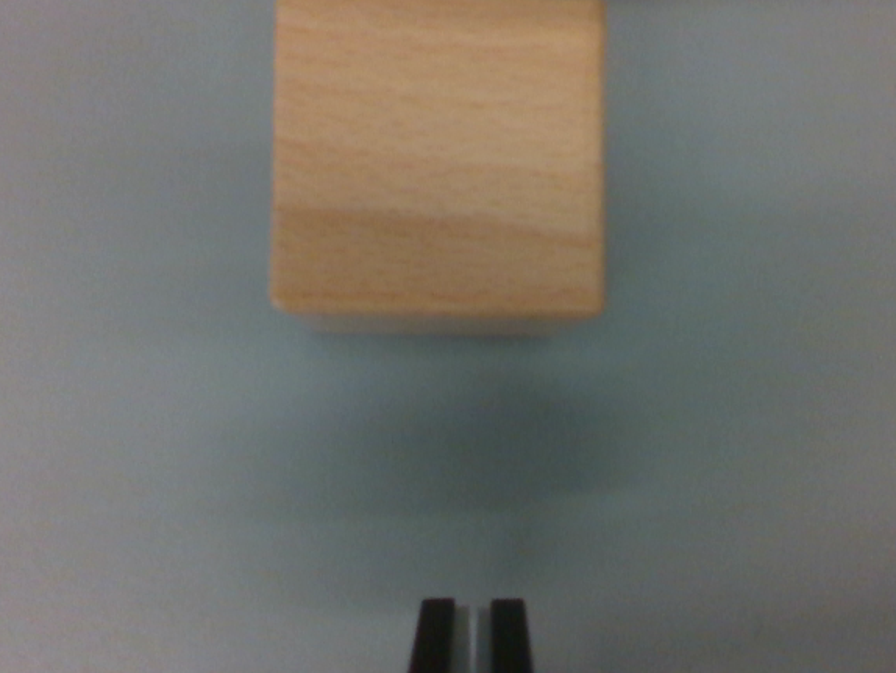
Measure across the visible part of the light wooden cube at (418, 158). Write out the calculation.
Actual size ≈ 4.4 cm
Edges: (274, 155), (602, 162)
Size in the image = √((602 − 274)² + (162 − 155)²) = 328 px
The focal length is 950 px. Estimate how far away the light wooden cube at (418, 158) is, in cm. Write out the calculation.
Depth = focal length × actual size / size in the image = 950 × 4.4 / 328 = 12.7 cm
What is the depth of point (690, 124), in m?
0.176
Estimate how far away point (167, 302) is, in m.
0.164
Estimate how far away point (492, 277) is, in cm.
13.0
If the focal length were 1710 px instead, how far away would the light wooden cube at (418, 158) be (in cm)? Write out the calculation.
Depth = focal length × actual size / size in the image = 1710 × 4.4 / 328 = 22.9 cm
